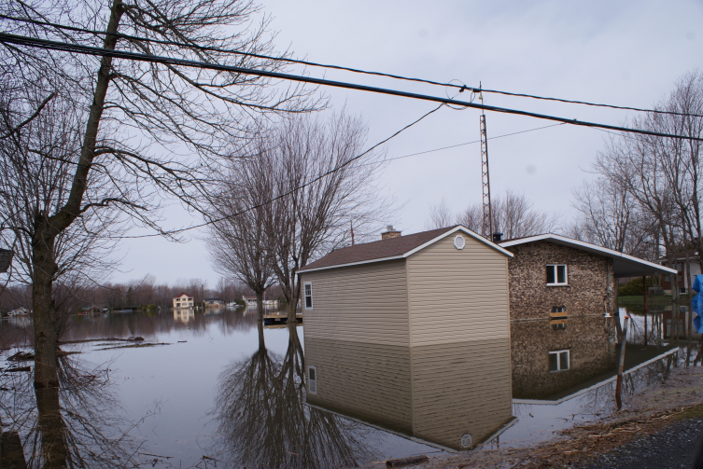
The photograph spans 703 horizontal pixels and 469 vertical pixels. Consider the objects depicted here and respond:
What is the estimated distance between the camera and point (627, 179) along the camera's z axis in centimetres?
3186

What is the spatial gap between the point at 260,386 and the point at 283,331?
1591 cm

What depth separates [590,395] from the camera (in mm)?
8547

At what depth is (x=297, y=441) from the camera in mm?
6584

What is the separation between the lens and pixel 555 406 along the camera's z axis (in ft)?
26.2

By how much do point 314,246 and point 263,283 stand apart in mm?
7134

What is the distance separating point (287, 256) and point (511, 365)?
19.4 m

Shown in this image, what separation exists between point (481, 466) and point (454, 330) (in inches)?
399

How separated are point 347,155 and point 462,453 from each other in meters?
22.9

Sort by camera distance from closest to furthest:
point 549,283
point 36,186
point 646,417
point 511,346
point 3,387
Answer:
1. point 646,417
2. point 36,186
3. point 3,387
4. point 511,346
5. point 549,283

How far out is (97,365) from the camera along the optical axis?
14843 mm

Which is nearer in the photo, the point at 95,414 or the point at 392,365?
the point at 95,414

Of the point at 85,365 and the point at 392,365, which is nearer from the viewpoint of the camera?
the point at 392,365

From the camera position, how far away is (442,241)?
15240 mm

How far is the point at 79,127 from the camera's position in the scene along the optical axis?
27.5ft

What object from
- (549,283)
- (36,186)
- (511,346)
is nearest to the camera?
(36,186)

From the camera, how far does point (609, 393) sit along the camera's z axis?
8562mm

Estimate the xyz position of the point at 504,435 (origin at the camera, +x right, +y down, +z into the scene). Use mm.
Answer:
(1997, 2630, 6441)

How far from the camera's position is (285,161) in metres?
27.4

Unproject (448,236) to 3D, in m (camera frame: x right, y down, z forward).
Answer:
(3.03, 0.06, 15.35)

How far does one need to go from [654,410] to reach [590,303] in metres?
19.2

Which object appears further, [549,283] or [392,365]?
[549,283]

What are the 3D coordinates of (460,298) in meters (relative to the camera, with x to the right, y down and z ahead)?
(3.41, 2.01, 15.40)
